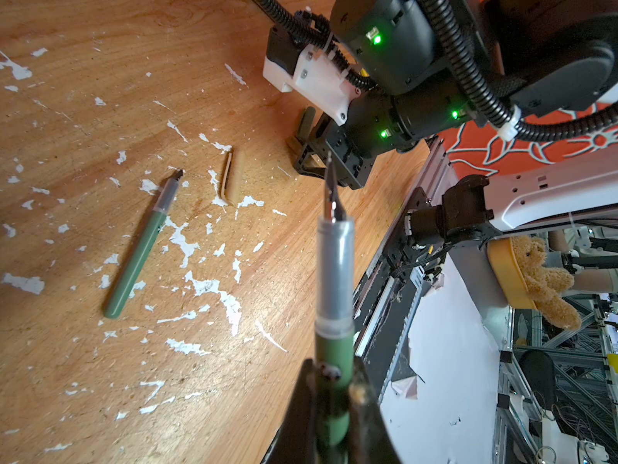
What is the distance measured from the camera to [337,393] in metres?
0.071

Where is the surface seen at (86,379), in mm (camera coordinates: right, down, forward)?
(-152, 94, 195)

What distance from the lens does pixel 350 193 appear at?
396 mm

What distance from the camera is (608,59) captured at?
0.122 metres

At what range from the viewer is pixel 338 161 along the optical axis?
0.248 metres

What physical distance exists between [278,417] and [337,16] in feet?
1.066

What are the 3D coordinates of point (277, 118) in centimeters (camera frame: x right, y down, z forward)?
(-3.9, -13.6, 33.3)

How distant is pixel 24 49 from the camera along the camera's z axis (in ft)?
0.662

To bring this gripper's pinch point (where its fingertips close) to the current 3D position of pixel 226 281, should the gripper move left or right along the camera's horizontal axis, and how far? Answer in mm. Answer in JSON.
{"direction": "left", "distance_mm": 85}

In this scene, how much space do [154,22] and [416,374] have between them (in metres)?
0.550

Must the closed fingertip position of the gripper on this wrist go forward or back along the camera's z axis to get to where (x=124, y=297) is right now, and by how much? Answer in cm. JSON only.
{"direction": "forward", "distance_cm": 11.1}

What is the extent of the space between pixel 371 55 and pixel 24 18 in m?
0.258

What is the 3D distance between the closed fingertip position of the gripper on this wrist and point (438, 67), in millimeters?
177

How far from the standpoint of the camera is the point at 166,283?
0.232 metres

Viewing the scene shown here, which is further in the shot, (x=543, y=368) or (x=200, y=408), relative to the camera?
(x=543, y=368)

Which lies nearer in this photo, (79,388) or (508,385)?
(79,388)

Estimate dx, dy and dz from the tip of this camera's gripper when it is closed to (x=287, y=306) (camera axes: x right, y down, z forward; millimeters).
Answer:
(-28, 30, 203)

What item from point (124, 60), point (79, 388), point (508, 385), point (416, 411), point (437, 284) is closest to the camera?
point (79, 388)

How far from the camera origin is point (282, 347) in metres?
0.286

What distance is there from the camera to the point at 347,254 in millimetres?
66

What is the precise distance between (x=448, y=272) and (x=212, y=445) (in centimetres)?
50.4

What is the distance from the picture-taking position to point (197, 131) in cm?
26.9

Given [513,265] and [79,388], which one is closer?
[79,388]

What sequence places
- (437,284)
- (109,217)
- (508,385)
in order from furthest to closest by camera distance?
(508,385) > (437,284) > (109,217)

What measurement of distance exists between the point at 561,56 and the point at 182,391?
0.336m

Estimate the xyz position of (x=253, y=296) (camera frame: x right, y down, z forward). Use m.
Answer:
(-0.056, 0.061, 0.276)

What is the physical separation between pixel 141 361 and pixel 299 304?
151 mm
